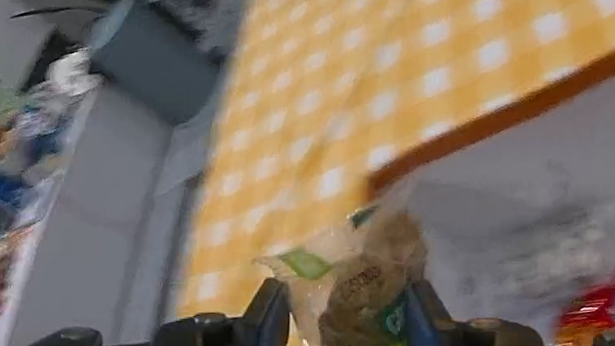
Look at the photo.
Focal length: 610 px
Q: Can you estimate how wide the grey bin near (139, 48) actually is?
A: 0.26m
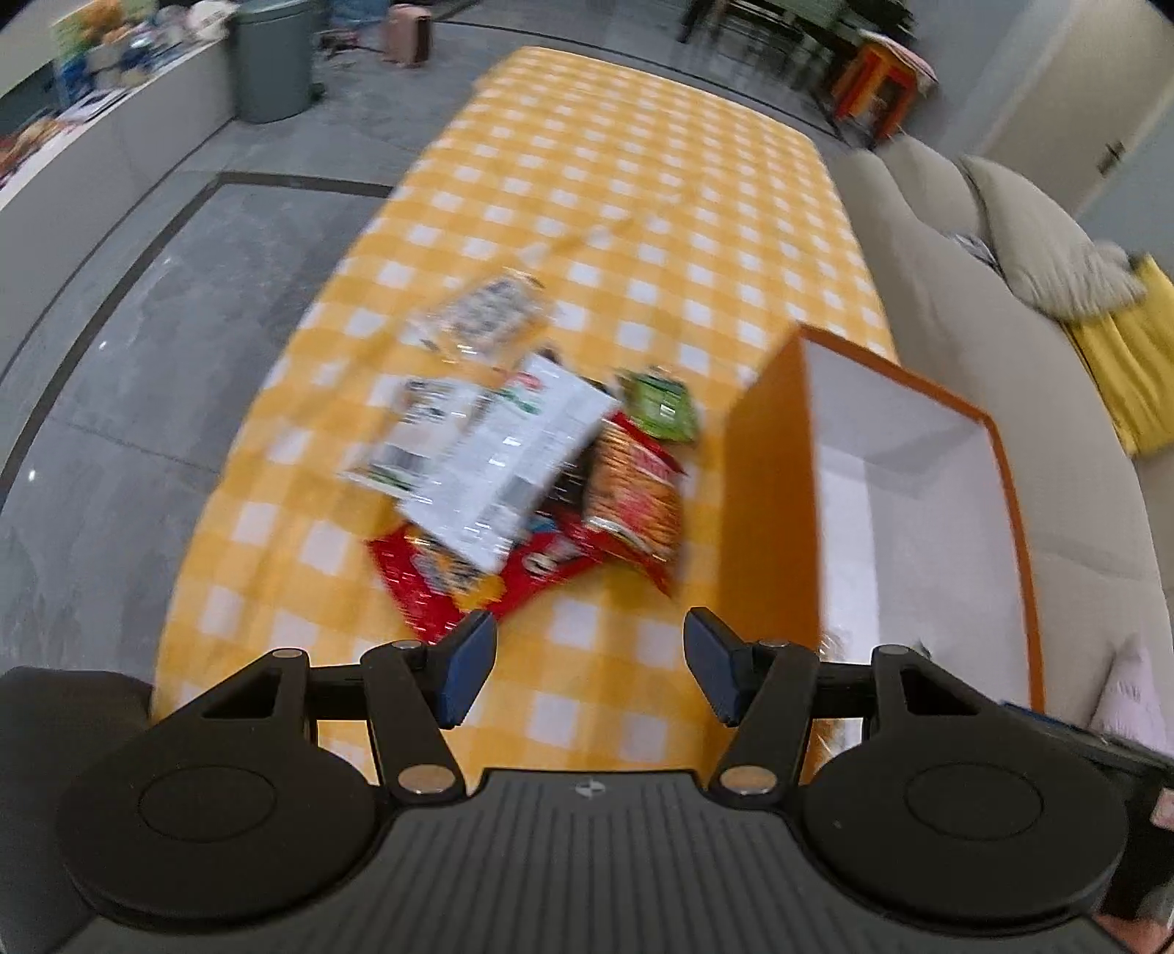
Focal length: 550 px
Q: Can you estimate how wide the white printed snack packet near (544, 415) actually is?
A: 0.06m
